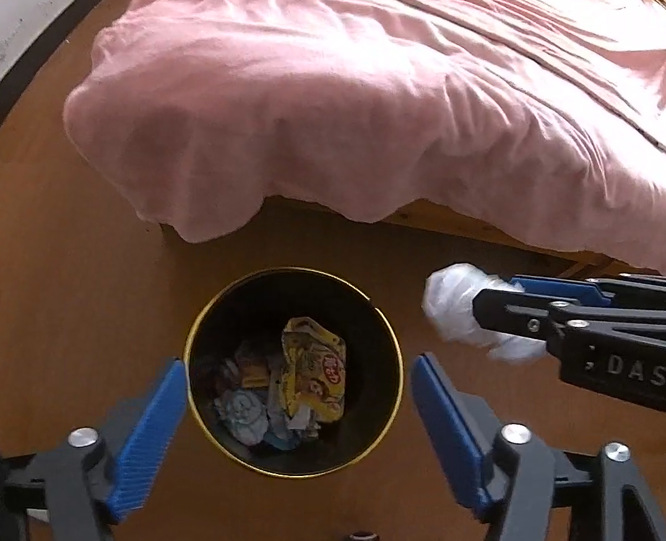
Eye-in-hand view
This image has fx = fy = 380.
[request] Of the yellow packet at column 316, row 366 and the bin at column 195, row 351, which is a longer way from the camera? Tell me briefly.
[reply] That would be the yellow packet.
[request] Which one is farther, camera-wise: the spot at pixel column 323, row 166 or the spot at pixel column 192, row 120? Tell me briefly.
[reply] The spot at pixel column 323, row 166, by depth.
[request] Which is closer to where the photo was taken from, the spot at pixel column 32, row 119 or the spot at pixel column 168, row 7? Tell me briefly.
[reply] The spot at pixel column 168, row 7 is nearer the lens.
